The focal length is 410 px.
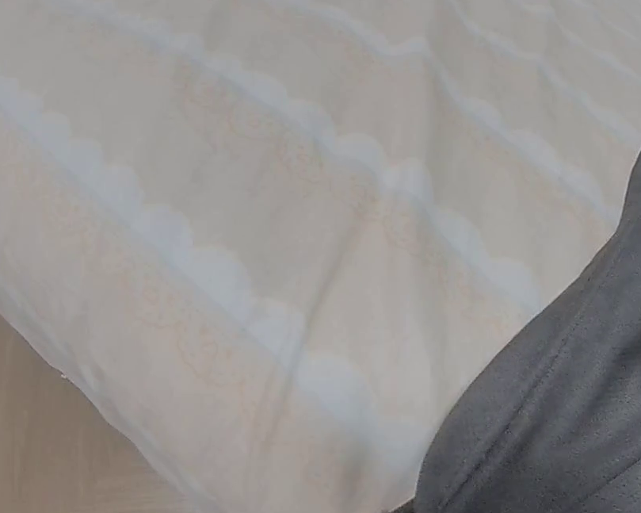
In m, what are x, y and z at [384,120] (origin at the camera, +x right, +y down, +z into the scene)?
(0.026, -0.060, 0.181)

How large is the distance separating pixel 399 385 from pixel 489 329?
1.53 inches

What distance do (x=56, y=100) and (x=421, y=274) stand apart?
18.6 centimetres

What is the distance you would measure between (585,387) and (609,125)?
0.175m

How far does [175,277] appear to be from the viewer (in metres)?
0.138

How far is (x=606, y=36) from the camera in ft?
0.907

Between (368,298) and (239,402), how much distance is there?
52mm

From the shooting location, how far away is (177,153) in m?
0.164

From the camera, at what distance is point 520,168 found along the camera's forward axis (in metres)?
0.176

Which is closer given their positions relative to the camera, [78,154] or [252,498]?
[252,498]

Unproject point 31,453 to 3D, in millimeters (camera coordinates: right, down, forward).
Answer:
(-412, 240, 470)

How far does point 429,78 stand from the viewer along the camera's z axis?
200mm

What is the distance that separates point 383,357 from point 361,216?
2.10 inches

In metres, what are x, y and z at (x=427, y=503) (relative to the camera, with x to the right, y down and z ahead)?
(0.029, 0.067, 0.096)

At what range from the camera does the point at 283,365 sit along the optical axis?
0.122m

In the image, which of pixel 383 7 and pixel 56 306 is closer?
pixel 56 306

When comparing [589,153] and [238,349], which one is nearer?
[238,349]

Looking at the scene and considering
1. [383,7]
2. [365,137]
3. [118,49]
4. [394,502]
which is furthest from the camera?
[383,7]

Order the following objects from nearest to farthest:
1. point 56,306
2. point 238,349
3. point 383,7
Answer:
point 238,349 < point 56,306 < point 383,7

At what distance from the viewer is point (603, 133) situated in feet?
0.663

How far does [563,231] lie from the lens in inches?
6.28

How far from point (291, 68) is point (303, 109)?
0.103ft

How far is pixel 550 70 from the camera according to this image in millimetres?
228
